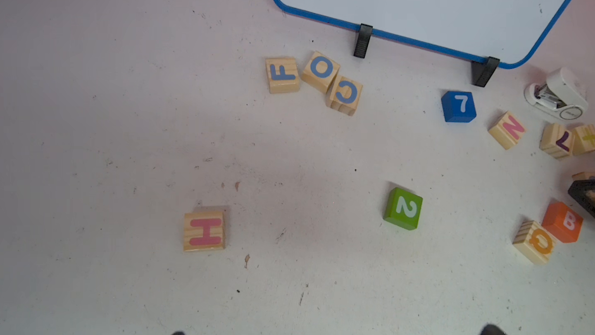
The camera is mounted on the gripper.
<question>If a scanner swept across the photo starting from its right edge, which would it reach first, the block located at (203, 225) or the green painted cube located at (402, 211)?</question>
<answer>the green painted cube</answer>
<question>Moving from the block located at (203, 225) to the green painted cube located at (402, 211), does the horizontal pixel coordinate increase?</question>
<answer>yes</answer>
